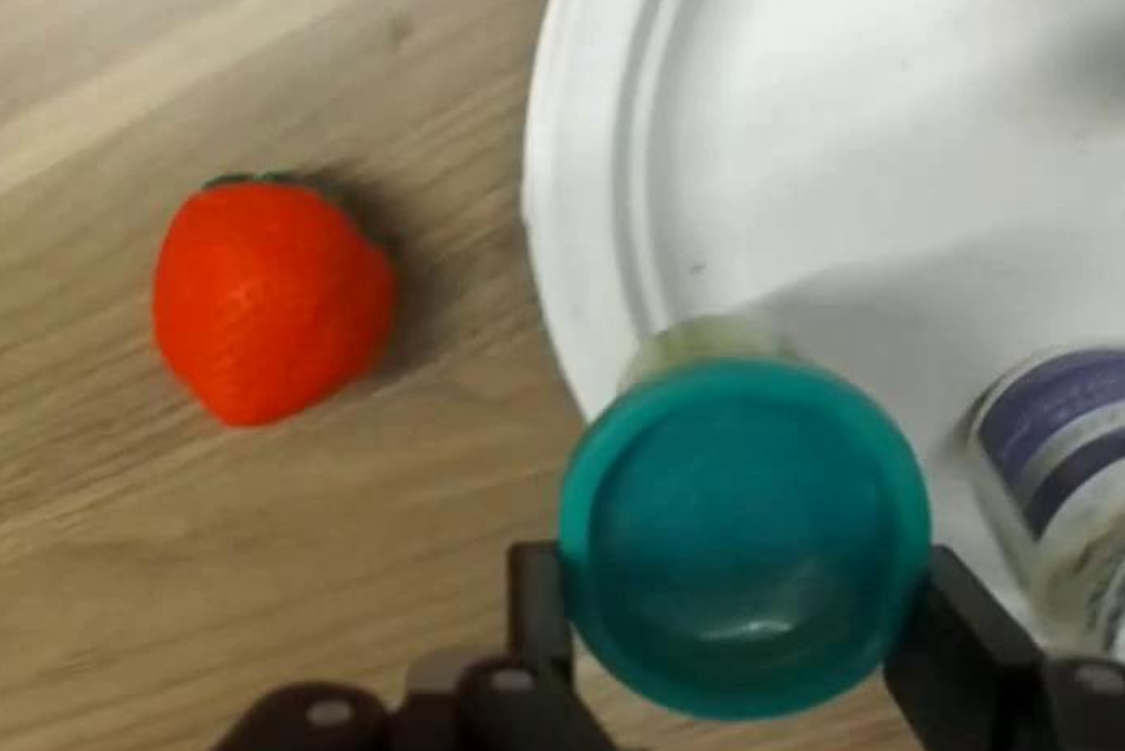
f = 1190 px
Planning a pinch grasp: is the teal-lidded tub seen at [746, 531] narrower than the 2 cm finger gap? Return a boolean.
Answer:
false
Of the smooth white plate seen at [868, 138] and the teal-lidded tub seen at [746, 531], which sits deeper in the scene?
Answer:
the smooth white plate
